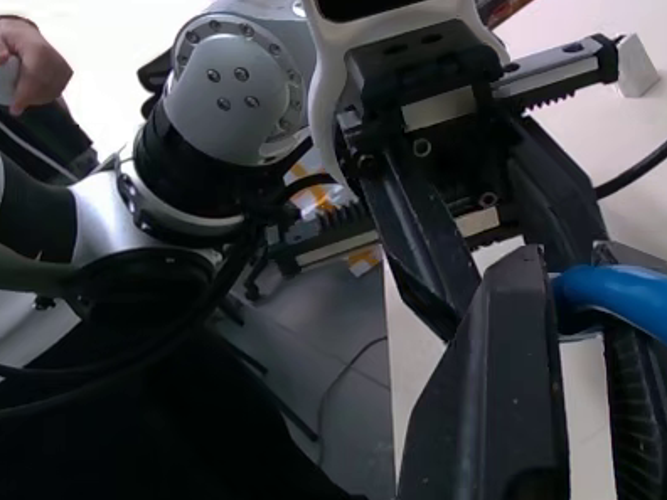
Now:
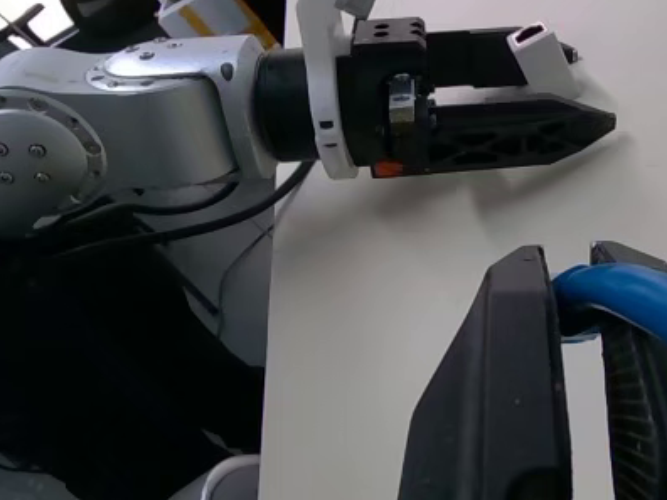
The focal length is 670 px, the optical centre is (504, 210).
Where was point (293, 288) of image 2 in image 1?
hidden
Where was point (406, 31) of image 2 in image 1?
moved
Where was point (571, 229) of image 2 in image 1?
out of view
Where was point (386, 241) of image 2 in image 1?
hidden
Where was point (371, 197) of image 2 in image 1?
hidden
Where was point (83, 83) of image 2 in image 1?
moved
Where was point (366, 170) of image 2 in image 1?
hidden
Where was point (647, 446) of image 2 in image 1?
on the gripper
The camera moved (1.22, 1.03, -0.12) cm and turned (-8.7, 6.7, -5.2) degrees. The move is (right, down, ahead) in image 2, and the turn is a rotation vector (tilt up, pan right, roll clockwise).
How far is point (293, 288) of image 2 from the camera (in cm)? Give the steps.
Same point in image 1: hidden, so can't triangulate
Estimated depth ≈ 29.3 cm
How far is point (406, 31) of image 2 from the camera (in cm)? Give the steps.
Same point in image 1: it moved, so can't triangulate
Estimated depth ≈ 27.2 cm
